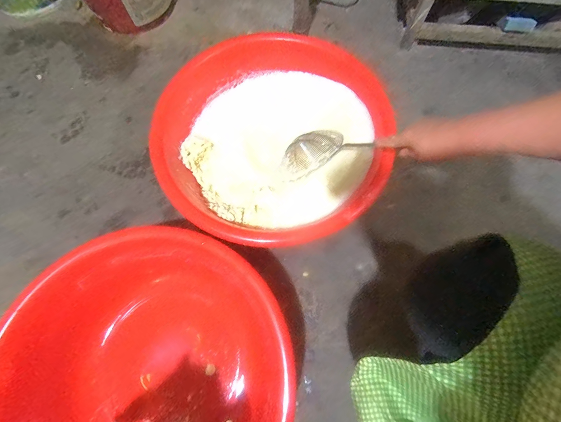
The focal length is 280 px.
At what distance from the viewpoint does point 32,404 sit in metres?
0.535

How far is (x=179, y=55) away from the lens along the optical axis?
34.62 inches

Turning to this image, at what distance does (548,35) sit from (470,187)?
546mm

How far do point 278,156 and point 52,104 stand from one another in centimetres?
71.6

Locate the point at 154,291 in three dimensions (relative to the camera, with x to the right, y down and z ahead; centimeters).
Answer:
(-28.4, 18.1, 64.6)

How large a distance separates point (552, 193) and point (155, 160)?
943 millimetres

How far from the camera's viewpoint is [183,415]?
59.9 centimetres

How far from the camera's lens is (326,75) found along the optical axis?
0.689 metres

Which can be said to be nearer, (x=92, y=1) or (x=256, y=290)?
(x=256, y=290)

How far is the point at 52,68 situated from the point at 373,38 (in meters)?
1.042

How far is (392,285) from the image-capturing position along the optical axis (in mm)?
658

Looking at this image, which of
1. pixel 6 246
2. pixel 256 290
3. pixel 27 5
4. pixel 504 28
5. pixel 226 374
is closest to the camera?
pixel 256 290

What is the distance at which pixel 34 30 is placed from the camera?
3.058ft

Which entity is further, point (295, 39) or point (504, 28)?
point (504, 28)

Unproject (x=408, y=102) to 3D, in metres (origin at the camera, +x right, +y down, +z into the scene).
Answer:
(0.395, -0.334, 0.865)

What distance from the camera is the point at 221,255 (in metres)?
0.526

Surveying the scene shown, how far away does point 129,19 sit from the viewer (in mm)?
872

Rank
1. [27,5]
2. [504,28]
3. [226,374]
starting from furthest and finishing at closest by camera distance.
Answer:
1. [27,5]
2. [504,28]
3. [226,374]

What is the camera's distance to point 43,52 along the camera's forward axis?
3.025ft

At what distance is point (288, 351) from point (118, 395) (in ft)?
1.328

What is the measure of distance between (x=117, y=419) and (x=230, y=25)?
1130mm

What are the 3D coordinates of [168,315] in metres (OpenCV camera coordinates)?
(-0.255, 0.236, 0.652)

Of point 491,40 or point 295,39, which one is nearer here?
point 295,39
